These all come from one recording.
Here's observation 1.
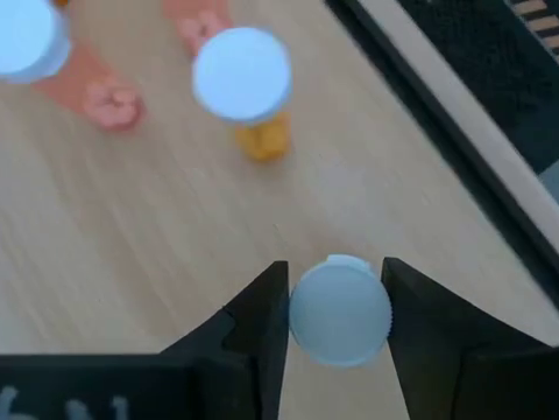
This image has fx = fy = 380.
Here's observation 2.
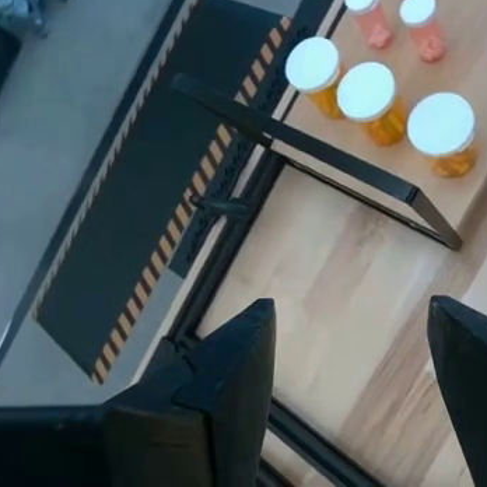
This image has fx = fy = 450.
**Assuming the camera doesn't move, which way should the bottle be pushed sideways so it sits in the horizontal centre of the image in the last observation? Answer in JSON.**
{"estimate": "left"}

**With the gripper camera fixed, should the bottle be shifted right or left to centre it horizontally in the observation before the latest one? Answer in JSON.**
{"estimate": "right"}

